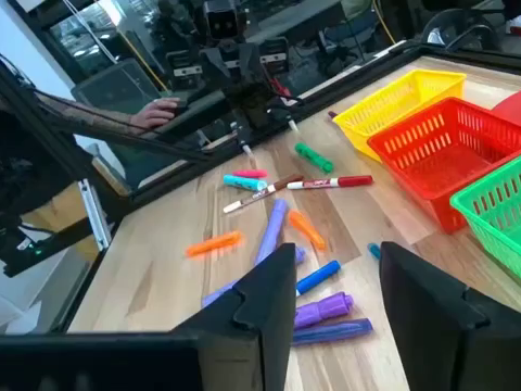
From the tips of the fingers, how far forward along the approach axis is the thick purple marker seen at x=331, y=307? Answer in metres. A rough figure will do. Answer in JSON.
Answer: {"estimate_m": 0.15}
